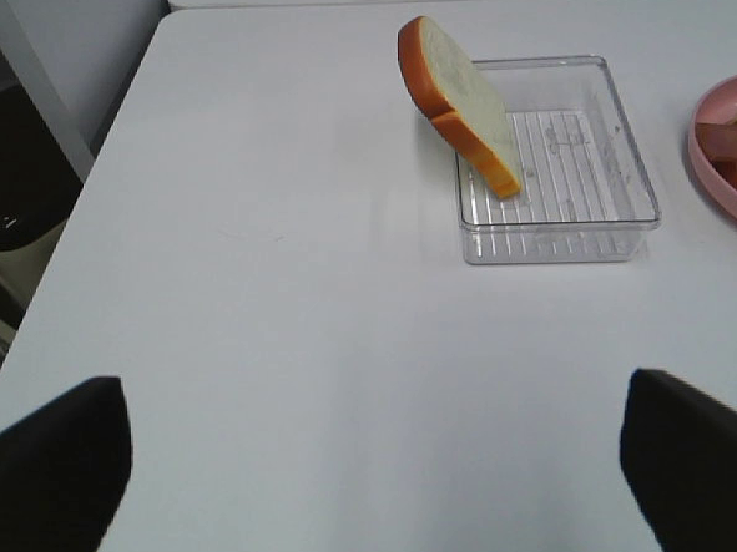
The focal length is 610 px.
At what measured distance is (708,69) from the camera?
0.575 meters

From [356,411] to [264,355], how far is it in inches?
2.96

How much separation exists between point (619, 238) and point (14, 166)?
82.4 cm

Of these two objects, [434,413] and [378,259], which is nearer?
[434,413]

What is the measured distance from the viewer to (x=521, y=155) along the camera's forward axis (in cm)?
52.0

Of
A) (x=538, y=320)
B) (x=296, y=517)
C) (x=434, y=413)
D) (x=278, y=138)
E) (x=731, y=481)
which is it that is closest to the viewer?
(x=731, y=481)

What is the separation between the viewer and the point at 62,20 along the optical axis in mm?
546

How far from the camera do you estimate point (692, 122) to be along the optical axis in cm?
48.5

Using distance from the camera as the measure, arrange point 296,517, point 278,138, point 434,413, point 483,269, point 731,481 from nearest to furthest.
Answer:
point 731,481
point 296,517
point 434,413
point 483,269
point 278,138

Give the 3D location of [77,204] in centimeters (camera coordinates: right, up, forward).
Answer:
(-24.1, 5.9, 51.6)

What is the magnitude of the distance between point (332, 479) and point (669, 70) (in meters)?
0.486

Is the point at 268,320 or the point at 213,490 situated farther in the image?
the point at 268,320

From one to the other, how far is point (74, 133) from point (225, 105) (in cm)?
14.2

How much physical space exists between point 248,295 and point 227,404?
0.084 m

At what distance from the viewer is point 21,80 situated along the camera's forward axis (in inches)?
20.85

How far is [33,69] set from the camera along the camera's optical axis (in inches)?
20.50

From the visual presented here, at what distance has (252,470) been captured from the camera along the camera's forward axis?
37.2cm

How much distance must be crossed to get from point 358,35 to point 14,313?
2.499 feet

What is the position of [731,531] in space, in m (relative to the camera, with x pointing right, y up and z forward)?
(0.053, -0.037, 0.091)

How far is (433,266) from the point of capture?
45.5cm

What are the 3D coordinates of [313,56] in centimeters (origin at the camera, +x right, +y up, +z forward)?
(-5.6, 22.6, 62.8)

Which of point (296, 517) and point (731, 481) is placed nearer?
point (731, 481)

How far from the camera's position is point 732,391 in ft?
1.253
